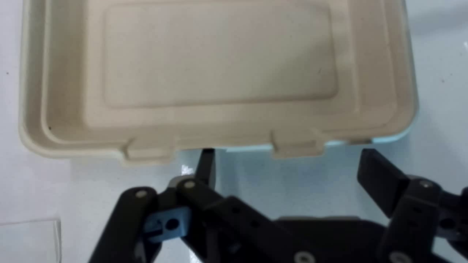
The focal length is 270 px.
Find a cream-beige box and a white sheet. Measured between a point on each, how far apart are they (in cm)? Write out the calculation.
Cream-beige box: pixel (219, 55), depth: about 20.9 cm
White sheet: pixel (27, 241), depth: about 19.0 cm
Gap across the image: about 19.2 cm
Depth gap = 20.9 - 19.0 = 1.9 cm
Total distance = sqrt(gap across the image^2 + depth gap^2) = sqrt(19.2^2 + 1.9^2) = 19.3 cm
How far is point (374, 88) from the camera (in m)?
0.194
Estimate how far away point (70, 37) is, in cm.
20.2
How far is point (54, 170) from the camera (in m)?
0.197
